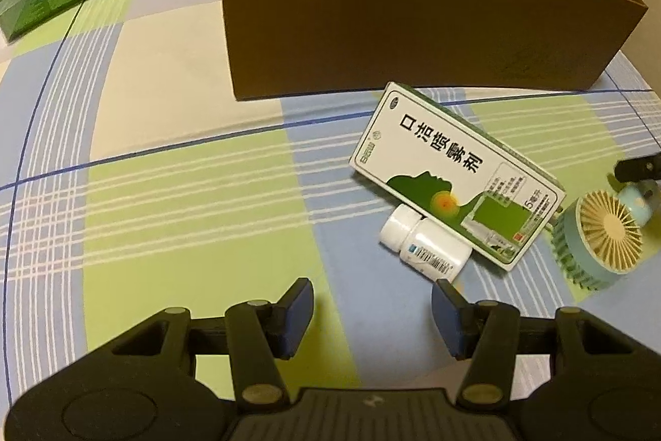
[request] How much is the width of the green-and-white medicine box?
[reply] 5.6 cm
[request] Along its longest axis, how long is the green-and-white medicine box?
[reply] 11.4 cm
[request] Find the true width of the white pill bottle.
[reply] 2.7 cm
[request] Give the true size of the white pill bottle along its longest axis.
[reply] 4.7 cm
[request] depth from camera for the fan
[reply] 20.7 cm
